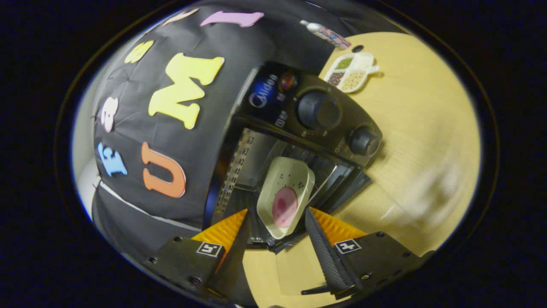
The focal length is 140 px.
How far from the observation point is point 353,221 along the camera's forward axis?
160 millimetres

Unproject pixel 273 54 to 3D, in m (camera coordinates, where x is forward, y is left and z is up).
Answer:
(0.375, 0.004, 0.446)

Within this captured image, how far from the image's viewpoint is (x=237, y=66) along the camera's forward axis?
390mm

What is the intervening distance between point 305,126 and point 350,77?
265mm

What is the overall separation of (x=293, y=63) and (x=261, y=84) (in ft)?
1.579

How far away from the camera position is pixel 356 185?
6.43 inches

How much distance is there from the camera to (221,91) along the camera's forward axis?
437 mm

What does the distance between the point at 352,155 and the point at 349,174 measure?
0.142ft

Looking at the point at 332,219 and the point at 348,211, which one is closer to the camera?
the point at 332,219

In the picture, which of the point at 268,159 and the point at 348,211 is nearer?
the point at 348,211

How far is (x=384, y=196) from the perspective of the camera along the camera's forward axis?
5.16 inches

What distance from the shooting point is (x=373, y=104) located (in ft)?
0.598

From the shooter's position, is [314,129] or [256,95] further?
[314,129]

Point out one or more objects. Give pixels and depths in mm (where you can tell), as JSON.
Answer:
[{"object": "tube", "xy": [326, 35]}, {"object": "small pale plate", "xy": [285, 188]}, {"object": "open oven", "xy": [316, 111], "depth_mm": 93}]

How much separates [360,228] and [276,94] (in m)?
0.215

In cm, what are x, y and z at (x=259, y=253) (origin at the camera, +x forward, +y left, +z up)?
(34.6, 5.1, -36.6)

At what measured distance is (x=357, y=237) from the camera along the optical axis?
0.239 ft

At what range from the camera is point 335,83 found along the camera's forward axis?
280 millimetres
